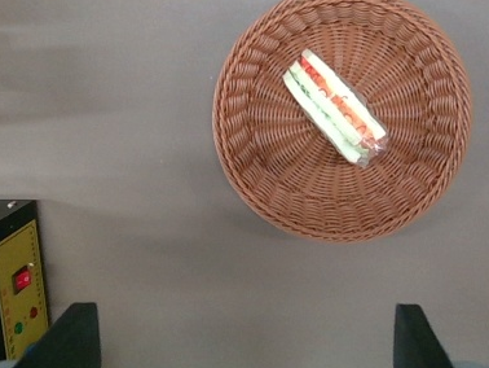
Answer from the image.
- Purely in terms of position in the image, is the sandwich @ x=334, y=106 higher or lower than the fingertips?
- Higher
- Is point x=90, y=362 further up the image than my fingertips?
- No
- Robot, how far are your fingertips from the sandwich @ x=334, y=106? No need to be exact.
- Roughly 379mm
